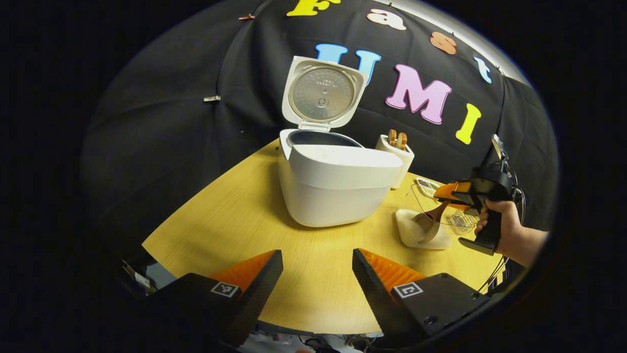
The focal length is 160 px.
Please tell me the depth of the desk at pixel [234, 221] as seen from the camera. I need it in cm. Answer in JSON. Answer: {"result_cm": 31.5}
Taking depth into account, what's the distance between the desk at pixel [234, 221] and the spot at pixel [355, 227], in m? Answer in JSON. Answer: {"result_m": 0.285}
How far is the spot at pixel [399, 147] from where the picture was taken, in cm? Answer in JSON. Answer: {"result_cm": 50.1}
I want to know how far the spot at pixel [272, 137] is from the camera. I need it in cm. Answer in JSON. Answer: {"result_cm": 82.5}
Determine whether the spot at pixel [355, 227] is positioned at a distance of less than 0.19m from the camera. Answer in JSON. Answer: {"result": false}
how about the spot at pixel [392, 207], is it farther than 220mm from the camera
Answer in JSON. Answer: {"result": true}
